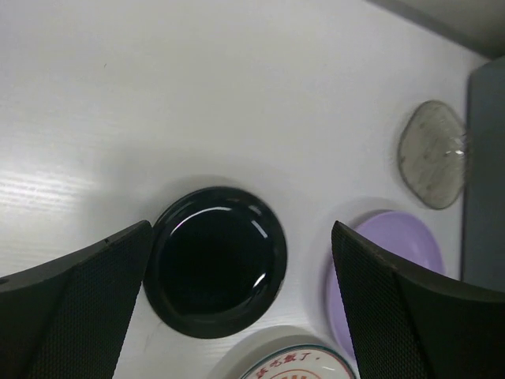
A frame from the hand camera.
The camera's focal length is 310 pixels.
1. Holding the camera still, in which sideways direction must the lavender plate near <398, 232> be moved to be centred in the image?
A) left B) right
A
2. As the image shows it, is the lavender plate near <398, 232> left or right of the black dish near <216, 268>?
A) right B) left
A
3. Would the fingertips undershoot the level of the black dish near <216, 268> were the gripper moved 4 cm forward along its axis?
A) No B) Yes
B
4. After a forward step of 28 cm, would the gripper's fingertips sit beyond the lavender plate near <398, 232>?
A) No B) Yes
B
